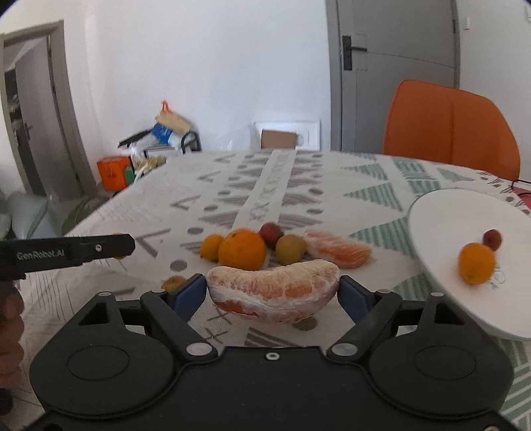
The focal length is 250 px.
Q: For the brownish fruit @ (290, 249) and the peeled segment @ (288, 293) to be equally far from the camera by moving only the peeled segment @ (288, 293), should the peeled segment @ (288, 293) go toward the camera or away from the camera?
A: away from the camera
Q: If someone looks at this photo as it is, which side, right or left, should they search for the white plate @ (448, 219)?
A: right
